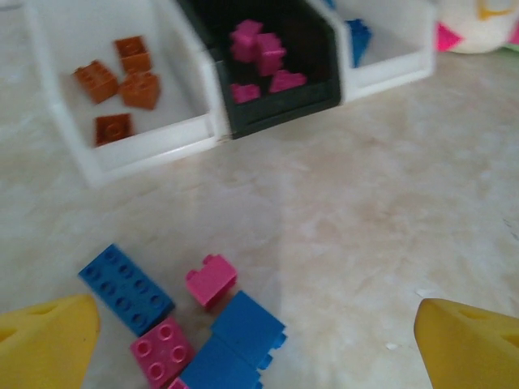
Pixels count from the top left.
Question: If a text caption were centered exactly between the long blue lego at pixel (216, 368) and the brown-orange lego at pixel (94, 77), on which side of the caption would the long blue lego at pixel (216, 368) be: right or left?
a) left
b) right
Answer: b

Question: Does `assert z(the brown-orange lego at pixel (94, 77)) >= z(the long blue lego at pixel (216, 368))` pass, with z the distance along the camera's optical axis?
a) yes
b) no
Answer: a

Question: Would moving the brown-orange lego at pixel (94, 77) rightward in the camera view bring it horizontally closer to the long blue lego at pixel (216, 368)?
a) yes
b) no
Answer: a

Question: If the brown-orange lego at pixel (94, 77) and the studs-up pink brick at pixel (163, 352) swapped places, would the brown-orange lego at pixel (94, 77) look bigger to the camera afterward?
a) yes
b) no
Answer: a

